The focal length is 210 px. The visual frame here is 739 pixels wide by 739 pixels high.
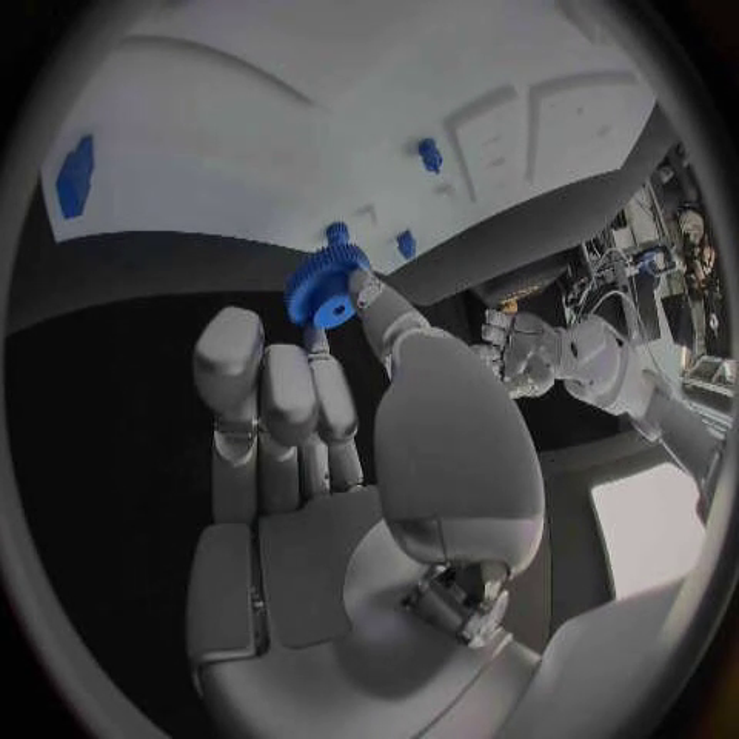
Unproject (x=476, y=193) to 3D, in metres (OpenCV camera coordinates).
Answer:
(0.110, -0.138, 0.156)

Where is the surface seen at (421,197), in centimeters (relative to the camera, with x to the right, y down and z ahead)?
(5.4, -13.0, 16.5)

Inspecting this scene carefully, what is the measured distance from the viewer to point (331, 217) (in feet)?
0.535

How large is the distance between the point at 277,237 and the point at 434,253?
0.246 m

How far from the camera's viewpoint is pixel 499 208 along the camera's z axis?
0.632 feet

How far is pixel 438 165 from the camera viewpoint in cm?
11.0

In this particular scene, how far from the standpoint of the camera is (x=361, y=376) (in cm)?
82.5

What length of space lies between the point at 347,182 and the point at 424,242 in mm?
154

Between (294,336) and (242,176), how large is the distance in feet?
1.789

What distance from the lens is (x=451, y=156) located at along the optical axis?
120 mm

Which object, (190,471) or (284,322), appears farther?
(284,322)

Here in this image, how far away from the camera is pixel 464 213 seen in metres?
0.199

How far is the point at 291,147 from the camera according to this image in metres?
0.090

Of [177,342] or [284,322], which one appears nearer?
[177,342]

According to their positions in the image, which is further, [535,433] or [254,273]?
[535,433]

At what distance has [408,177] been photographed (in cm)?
13.9

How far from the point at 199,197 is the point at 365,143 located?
0.364ft

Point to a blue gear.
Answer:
[319,287]
